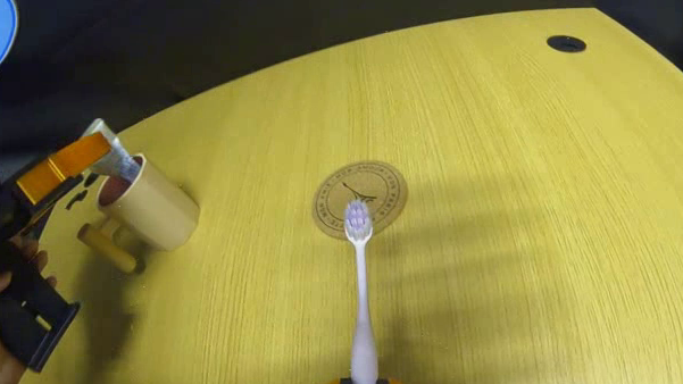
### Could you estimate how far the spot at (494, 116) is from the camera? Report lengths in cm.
35.6

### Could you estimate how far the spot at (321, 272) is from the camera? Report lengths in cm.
30.1

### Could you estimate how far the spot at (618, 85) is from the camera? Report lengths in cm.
32.7

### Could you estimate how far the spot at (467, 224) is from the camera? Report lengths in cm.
28.4

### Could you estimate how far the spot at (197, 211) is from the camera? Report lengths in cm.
40.4

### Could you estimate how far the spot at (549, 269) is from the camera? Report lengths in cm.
23.3

